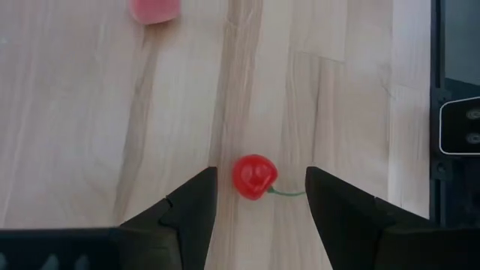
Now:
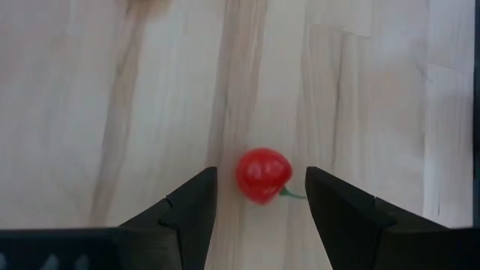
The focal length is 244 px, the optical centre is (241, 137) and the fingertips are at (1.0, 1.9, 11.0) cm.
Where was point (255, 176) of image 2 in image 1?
[247, 177]
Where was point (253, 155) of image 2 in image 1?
[246, 160]
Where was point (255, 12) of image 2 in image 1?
[248, 41]
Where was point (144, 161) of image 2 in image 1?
[157, 164]
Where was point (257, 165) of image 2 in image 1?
[249, 168]
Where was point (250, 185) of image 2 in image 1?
[244, 184]
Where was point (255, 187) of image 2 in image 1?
[247, 185]
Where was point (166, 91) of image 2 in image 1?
[175, 108]
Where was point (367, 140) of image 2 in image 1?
[341, 147]
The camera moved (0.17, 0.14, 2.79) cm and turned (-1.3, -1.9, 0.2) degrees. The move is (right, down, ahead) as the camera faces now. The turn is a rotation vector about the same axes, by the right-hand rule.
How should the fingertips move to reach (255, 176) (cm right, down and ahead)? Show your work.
Match in image 1: (247, 177)
Lens distortion: small
With the camera's turn undone = (247, 177) rotated by (1.3, 1.9, -0.2) degrees = (255, 171)
Shift in y = 171 - 176 = -5 px, too small to triangulate
Depth by eye: about 10.9 cm
Right of the camera = (x - centre x) * depth / focal length = (255 - 241) * 10.9 / 244 = 0.6 cm
Down from the camera = (y - centre y) * depth / focal length = (176 - 137) * 10.9 / 244 = 1.7 cm
From the fingertips = (right, down, depth) - fingertips = (0.6, 1.7, 10.9) - (1.0, 1.9, 11.0) = (-0.4, -0.2, -0.1) cm
Between the fingers? yes
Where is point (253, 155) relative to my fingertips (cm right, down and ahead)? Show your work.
Match in image 1: (246, 160)
Lens distortion: small
With the camera's turn undone = (246, 160) rotated by (1.3, 1.9, -0.2) degrees = (254, 154)
Shift in x = 254 - 253 = 1 px, too small to triangulate
Depth by eye: about 11.6 cm
Right of the camera = (x - centre x) * depth / focal length = (253 - 241) * 11.6 / 244 = 0.6 cm
Down from the camera = (y - centre y) * depth / focal length = (155 - 137) * 11.6 / 244 = 0.9 cm
From the fingertips = (right, down, depth) - fingertips = (0.6, 0.9, 11.6) - (1.0, 1.9, 11.0) = (-0.4, -1.0, 0.6) cm
Between the fingers? maybe
